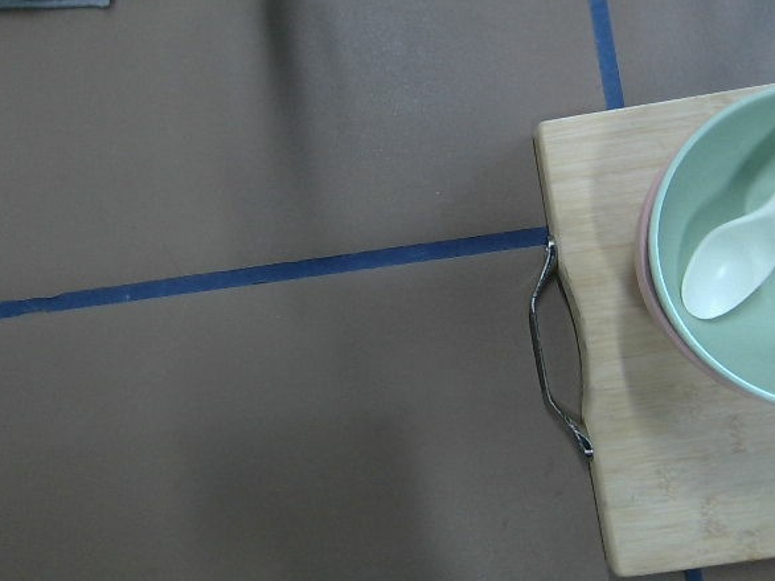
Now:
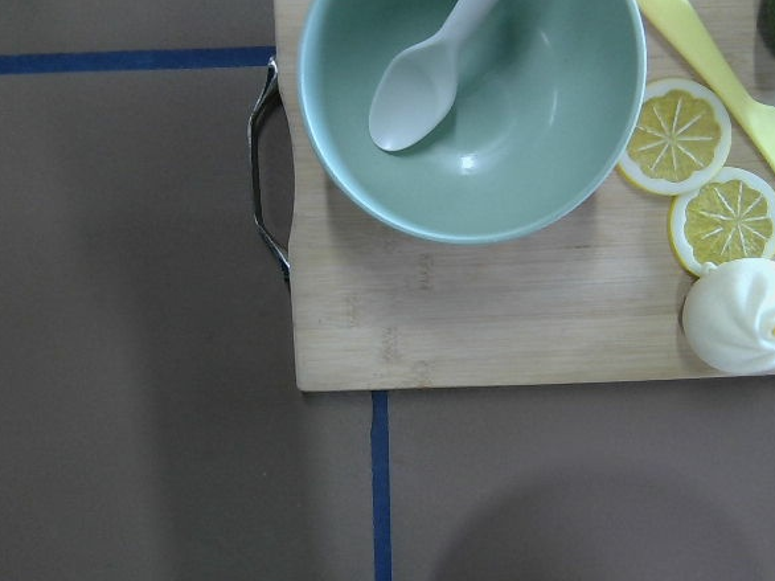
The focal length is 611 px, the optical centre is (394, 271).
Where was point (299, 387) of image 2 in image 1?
[617, 572]
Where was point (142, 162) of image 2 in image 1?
[423, 350]
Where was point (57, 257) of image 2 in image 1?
[343, 455]
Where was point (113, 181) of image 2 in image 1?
[395, 372]
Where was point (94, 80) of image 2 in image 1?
[371, 276]
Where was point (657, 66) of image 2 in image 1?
out of view
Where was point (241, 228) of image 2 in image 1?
[527, 406]
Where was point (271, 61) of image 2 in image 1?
[550, 242]
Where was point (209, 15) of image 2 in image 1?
[477, 205]
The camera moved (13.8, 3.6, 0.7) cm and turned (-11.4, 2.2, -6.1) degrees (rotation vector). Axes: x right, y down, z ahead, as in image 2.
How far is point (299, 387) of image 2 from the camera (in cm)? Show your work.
Match in image 1: (617, 572)
Lens distortion: small
Without the rotation = (617, 572) rotated by (11.4, -2.2, 6.1) degrees = (551, 449)
Parallax in x = 551 - 299 = 252 px
Pixels from centre = 551 - 394 = 157 px
Depth = (focal length * move right - pixels from centre * move ahead) / parallax = (611 * 13.8 - 157 * 0.7) / 252 = (8431.8 - 109.9) / 252 = 8321.9 / 252 = 33.0 cm
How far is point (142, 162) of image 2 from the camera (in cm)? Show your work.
Match in image 1: (423, 350)
Lens distortion: small
Without the rotation = (423, 350) rotated by (11.4, -2.2, 6.1) degrees = (397, 229)
Parallax in x = 397 - 142 = 255 px
Pixels from centre = 397 - 394 = 3 px
Depth = (focal length * move right - pixels from centre * move ahead) / parallax = (611 * 13.8 - 3 * 0.7) / 255 = (8431.8 - 2.1) / 255 = 8429.7 / 255 = 33.1 cm
